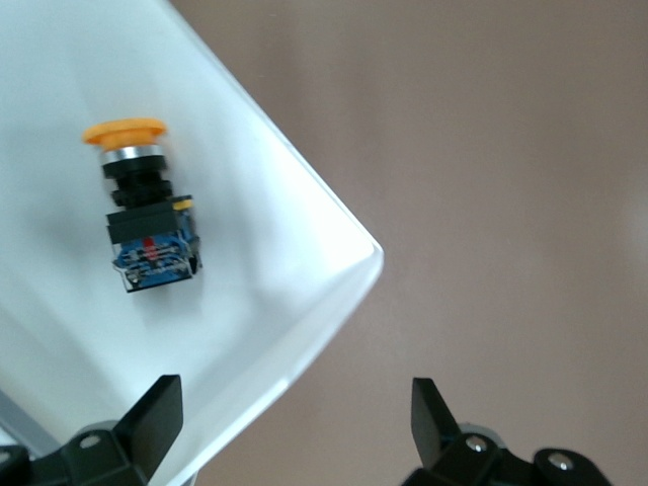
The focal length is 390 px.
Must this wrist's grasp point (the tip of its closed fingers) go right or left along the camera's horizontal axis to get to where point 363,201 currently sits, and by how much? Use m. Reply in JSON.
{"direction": "right", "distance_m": 0.053}

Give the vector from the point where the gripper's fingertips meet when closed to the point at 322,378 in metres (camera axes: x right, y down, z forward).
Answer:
(0.006, 0.096, 0.291)

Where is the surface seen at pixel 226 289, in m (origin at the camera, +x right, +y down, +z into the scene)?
(-0.060, 0.027, 0.235)

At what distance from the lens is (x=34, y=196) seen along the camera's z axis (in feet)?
0.70

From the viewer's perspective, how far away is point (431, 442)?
0.390ft

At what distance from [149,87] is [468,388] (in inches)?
17.88

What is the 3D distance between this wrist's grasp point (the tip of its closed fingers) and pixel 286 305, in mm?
83

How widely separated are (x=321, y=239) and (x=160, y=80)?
126 mm

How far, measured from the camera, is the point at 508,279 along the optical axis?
1.517ft

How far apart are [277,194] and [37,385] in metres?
0.17

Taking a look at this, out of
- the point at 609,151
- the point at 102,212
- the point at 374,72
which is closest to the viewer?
the point at 102,212

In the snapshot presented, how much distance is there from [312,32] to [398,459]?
50.1cm

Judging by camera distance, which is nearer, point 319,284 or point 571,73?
point 319,284

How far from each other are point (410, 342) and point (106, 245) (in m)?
0.35

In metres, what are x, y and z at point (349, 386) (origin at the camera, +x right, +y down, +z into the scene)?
(0.027, 0.166, 0.459)

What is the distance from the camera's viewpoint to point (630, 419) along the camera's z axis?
49.5 centimetres

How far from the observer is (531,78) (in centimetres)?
44.1

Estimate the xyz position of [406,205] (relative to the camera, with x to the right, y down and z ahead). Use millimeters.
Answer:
(90, -45, 443)

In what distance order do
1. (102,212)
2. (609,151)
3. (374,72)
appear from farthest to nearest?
(609,151) → (374,72) → (102,212)

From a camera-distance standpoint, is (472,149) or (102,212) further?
(472,149)

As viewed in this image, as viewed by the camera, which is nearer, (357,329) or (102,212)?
(102,212)

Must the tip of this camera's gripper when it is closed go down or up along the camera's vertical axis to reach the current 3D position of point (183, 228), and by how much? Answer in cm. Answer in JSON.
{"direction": "up", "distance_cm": 6.8}

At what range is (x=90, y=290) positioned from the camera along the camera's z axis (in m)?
0.22

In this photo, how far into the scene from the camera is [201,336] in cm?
23.5

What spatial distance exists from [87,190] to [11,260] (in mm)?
57

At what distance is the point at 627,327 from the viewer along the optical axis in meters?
0.48

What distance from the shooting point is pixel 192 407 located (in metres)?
0.23
